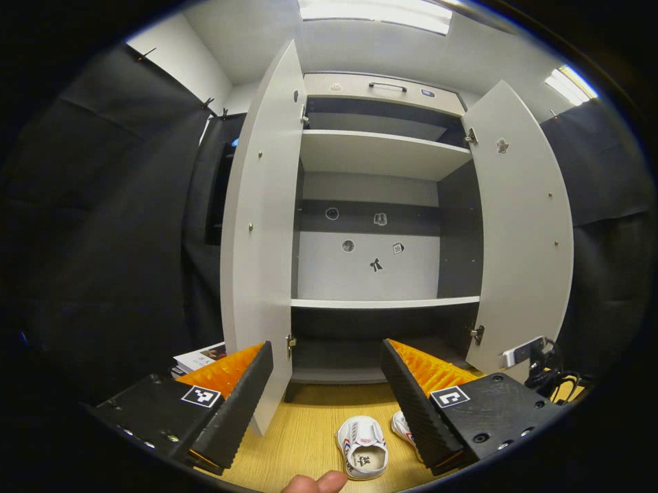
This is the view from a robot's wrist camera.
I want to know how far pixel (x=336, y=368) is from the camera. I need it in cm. about 45.7 centimeters
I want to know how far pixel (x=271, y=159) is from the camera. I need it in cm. about 28.0 centimeters
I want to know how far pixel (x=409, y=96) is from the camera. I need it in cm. about 47.9 centimeters
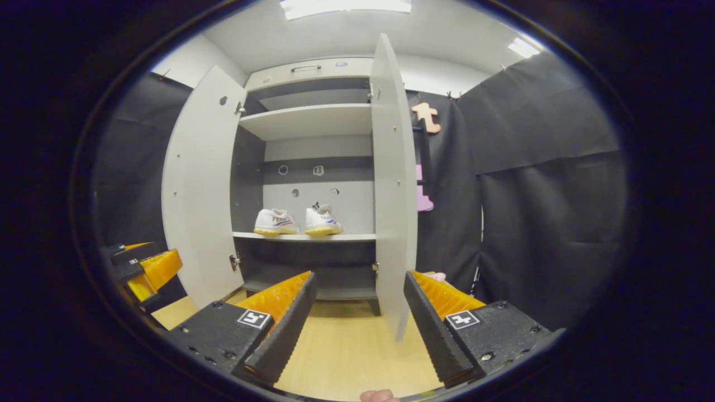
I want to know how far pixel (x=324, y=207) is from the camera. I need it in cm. about 54.7 centimeters
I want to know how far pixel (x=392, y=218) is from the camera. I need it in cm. about 28.9 centimeters
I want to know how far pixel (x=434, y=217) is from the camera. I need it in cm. about 100.0 centimeters
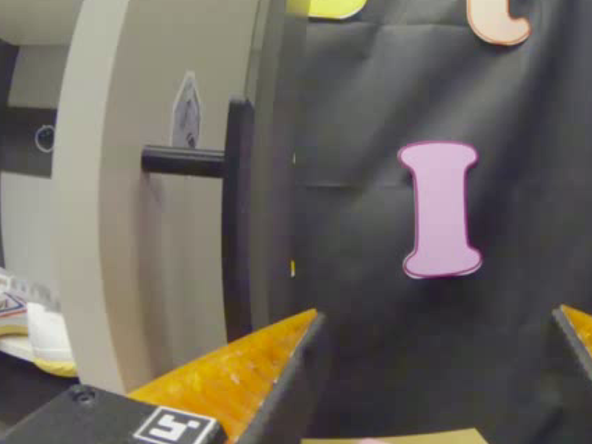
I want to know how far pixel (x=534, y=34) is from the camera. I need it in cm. about 79.3 centimeters
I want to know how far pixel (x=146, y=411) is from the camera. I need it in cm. about 9.3 centimeters
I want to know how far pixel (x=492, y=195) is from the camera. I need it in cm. about 83.9 centimeters
